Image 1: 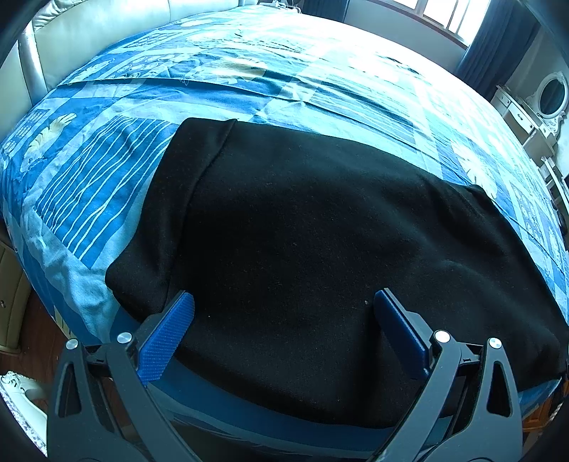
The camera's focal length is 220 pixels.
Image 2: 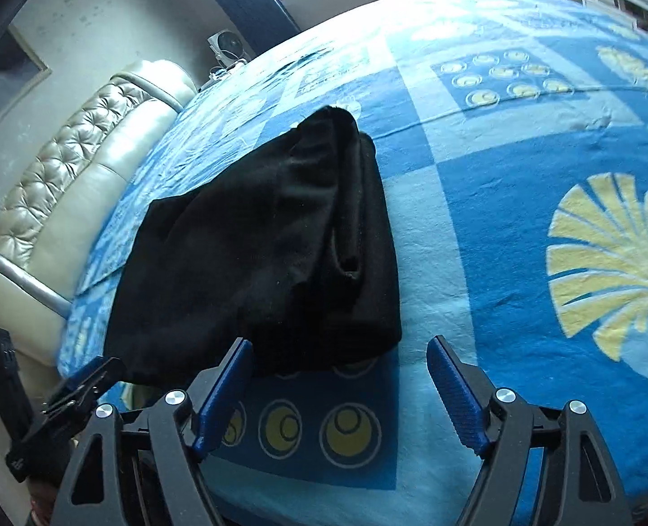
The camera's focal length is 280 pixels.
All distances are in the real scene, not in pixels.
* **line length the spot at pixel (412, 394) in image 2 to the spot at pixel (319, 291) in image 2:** 3 inches.
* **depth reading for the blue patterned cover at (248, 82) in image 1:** 10 inches.
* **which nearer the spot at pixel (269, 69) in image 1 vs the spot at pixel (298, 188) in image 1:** The spot at pixel (298, 188) in image 1.
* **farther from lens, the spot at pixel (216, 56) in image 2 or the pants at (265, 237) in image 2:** The spot at pixel (216, 56) in image 2.
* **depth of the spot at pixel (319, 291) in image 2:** 5 inches.
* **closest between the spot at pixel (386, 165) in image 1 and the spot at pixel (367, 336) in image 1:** The spot at pixel (367, 336) in image 1.
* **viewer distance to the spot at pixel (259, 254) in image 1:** 4 inches.
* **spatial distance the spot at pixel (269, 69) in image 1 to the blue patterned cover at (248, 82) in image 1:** 3 inches.
